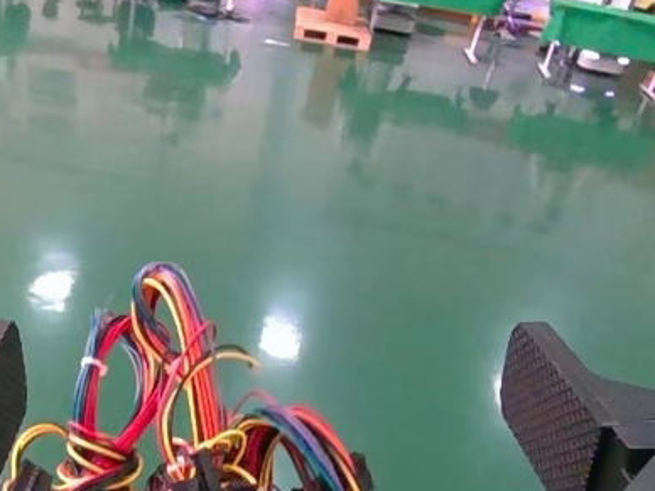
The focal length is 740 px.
Question: depth of the spot at <262, 449>
In m, please. Number only.
Answer: 0.32

Question: What is the distance between the camera and the spot at <274, 326> in m? Number only.
Answer: 2.01

Question: Tell me the depth offset from the spot at <338, 375> to the spot at <200, 179>. In m, please. Number only.
Answer: 0.73

